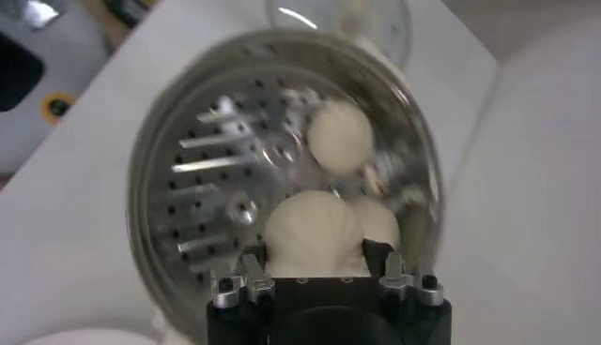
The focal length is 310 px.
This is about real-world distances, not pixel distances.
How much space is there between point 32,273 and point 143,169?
0.251 m

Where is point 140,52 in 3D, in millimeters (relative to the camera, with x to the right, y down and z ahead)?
(-227, -172, 428)

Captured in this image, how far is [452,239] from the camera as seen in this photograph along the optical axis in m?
0.525

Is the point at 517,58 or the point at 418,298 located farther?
the point at 517,58

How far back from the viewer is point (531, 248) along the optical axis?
0.415 meters

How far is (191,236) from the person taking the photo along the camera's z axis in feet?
0.981

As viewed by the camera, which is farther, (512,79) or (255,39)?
(512,79)

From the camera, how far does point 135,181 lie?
24.6cm

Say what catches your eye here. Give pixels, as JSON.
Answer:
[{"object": "smooth cream-white steamed baozi", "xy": [312, 234]}]

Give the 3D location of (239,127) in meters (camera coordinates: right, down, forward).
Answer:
(-0.066, -0.051, 0.321)

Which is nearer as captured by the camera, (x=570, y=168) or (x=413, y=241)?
(x=413, y=241)

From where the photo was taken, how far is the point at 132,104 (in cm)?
42.1

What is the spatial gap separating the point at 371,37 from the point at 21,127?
88.1 centimetres

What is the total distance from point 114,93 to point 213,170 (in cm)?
22.1

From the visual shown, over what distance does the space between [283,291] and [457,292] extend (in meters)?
0.410

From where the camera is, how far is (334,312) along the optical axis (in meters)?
0.134

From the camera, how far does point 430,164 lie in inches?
13.05

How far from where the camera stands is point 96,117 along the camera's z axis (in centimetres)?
40.4
